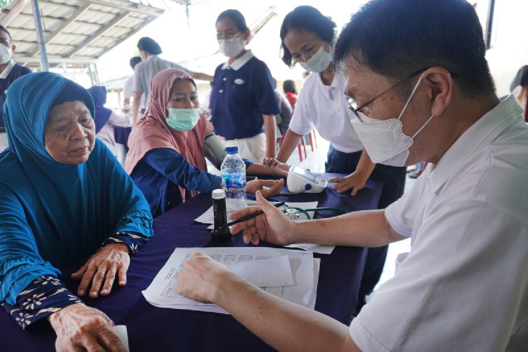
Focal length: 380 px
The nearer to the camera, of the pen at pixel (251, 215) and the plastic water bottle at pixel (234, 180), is the pen.
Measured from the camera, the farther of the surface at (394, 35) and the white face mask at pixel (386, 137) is the white face mask at pixel (386, 137).
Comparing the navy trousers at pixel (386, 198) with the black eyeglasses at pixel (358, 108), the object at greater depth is the navy trousers.
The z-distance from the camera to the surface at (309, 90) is 1.304 metres.
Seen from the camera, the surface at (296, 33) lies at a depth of 1.158 metres.
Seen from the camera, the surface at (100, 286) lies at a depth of 0.589 metres.
